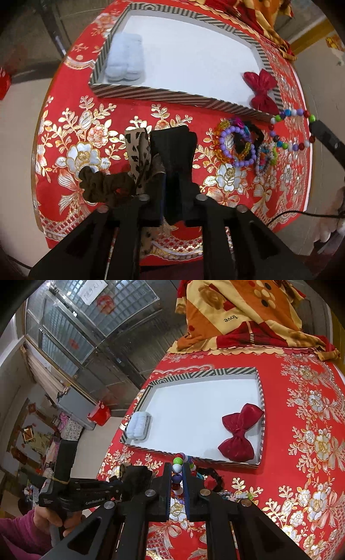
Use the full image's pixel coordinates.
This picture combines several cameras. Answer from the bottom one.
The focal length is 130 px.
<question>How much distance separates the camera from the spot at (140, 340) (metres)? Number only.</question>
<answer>0.806</answer>
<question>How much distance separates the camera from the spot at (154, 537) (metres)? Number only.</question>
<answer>0.204</answer>
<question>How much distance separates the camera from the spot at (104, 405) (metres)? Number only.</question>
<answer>2.247</answer>
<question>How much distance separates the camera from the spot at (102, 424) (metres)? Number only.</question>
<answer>2.322</answer>
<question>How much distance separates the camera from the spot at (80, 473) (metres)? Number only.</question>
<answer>1.997</answer>
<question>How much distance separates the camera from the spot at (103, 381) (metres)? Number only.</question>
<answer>1.520</answer>
